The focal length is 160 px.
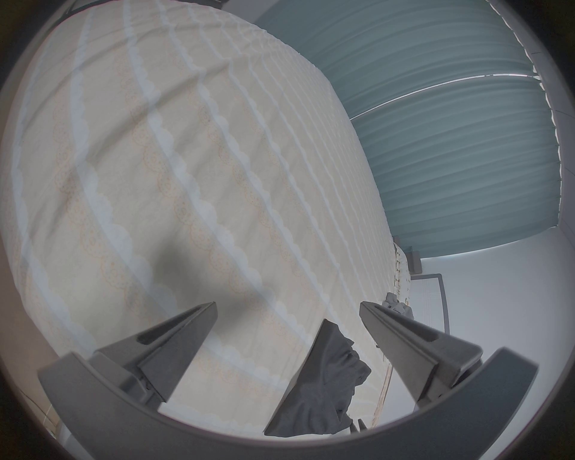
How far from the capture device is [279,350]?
16.7 cm

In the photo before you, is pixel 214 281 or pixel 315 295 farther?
pixel 315 295

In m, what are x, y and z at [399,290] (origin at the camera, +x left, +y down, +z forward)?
(-0.811, 0.434, 0.924)

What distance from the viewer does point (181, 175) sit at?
122 millimetres

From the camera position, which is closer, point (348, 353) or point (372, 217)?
point (348, 353)

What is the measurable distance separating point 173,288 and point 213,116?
7.48 inches

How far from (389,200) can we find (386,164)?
37.2 centimetres

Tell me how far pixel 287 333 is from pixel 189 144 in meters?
0.249

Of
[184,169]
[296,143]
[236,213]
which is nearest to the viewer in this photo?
[184,169]

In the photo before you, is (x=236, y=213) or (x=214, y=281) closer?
(x=214, y=281)

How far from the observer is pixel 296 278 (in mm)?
214

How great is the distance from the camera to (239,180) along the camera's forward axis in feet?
0.559

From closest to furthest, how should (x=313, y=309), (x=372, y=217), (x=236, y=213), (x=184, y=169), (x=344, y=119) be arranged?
(x=184, y=169) → (x=236, y=213) → (x=313, y=309) → (x=372, y=217) → (x=344, y=119)

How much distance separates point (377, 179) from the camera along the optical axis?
53.52 inches

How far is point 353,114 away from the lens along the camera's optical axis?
1.137 metres

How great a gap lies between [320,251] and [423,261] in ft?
6.326

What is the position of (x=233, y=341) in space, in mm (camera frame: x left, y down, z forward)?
(53, 111, 130)

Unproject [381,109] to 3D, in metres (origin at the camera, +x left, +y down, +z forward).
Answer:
(-0.817, -1.041, 0.996)

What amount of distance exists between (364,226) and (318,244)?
35.9 centimetres

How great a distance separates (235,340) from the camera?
0.431 ft

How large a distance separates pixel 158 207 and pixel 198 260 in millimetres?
56

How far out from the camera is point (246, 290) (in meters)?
0.153

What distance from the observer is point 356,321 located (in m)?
0.362
